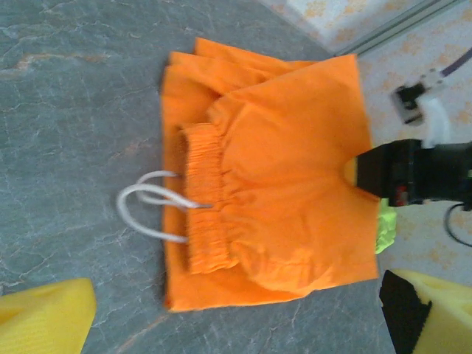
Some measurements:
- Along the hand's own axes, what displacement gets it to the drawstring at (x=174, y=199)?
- Left: 60 millimeters; down: 70 millimeters; forward: 175 millimeters
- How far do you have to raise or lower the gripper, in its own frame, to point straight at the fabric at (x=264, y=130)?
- Down: 24 millimeters
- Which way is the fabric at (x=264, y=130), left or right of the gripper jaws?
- Right
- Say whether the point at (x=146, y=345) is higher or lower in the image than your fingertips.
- Lower
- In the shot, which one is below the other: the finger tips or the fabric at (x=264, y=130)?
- The finger tips
